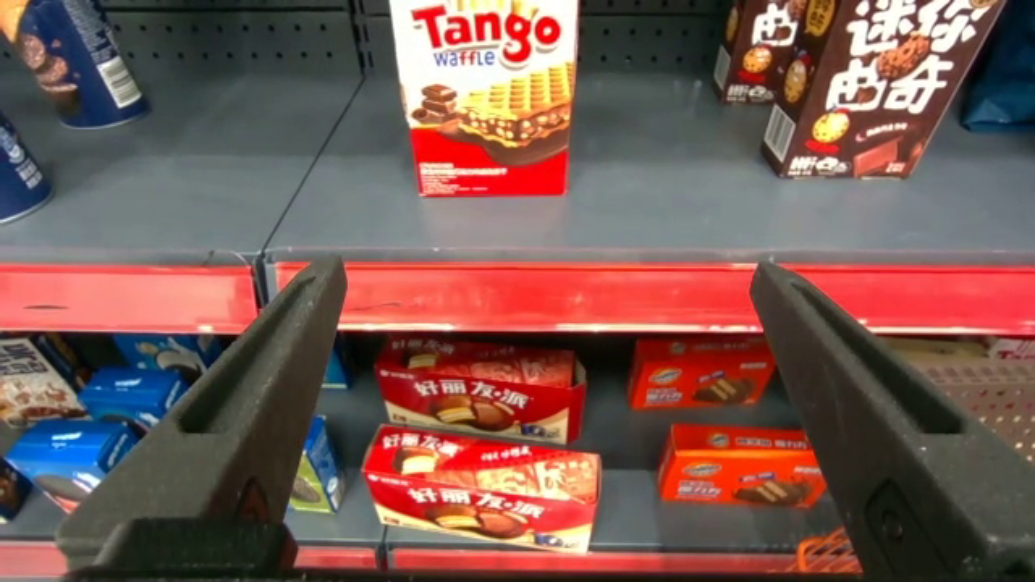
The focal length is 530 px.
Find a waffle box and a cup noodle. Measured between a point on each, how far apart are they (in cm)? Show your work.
Waffle box: at (458, 485), depth: about 51.4 cm
Cup noodle: at (502, 390), depth: about 60.7 cm
Offset in the image plane: about 8.6 cm
Depth offset = 60.7 - 51.4 = 9.3 cm
Distance = sqrt(offset in the image plane^2 + depth offset^2) = sqrt(8.6^2 + 9.3^2) = 12.7 cm
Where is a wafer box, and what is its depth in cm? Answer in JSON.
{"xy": [728, 466], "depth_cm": 55.2}
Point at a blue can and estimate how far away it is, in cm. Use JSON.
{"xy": [62, 41], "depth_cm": 38.4}
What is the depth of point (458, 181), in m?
0.335
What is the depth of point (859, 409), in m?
0.084
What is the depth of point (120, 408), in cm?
56.8
